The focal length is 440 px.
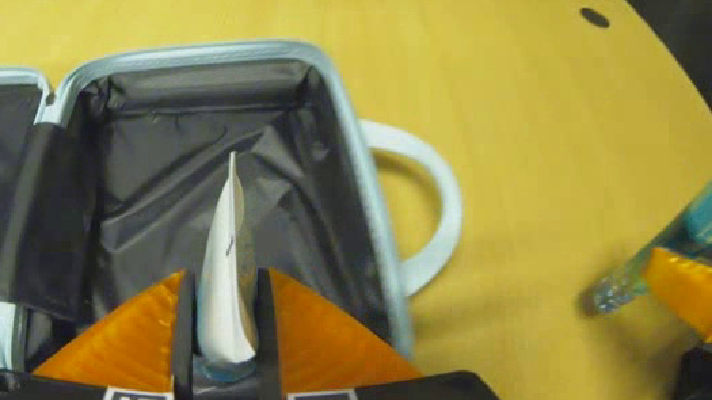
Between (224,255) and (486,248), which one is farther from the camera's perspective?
(486,248)

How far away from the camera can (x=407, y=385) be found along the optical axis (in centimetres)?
8.3

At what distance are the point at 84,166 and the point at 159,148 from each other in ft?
0.225

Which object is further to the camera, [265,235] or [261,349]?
[265,235]

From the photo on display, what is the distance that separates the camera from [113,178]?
0.987 ft

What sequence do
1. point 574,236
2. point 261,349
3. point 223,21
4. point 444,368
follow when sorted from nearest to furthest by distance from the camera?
point 261,349 < point 444,368 < point 574,236 < point 223,21

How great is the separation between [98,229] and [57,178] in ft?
0.184

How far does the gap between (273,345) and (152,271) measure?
0.685ft

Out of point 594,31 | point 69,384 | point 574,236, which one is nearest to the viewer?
point 69,384

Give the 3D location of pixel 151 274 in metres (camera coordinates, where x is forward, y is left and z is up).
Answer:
(0.274, 0.135, -0.065)

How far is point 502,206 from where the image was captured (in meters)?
0.371

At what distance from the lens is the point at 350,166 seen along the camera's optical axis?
0.286m

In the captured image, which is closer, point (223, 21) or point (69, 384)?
point (69, 384)

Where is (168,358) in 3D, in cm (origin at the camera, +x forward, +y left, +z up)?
(8.9, 3.9, -4.4)

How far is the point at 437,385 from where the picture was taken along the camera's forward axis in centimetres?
8.3

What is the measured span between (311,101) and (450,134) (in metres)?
0.141

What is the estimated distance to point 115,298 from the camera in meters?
0.259

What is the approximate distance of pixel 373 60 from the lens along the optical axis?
17.65 inches

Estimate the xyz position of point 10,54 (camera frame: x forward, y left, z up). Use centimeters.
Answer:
(37.2, 41.3, 18.2)

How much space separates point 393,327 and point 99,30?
1.592 ft

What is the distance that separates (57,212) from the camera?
9.12 inches

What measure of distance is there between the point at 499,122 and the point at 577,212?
0.429ft

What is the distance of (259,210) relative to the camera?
0.319 m
